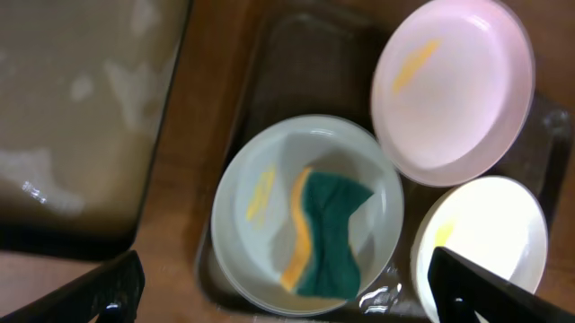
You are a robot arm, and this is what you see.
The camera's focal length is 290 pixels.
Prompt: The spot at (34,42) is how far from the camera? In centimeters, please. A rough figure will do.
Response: Its depth is about 22 centimeters.

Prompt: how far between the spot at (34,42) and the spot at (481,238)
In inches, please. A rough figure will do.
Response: Close to 19 inches.

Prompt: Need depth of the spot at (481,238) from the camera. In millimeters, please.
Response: Roughly 351 millimeters from the viewpoint.

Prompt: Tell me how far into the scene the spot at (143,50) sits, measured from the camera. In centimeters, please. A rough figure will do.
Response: I'd estimate 24 centimeters.

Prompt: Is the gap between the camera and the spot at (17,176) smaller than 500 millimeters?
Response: Yes.

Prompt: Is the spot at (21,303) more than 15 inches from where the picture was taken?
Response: No.

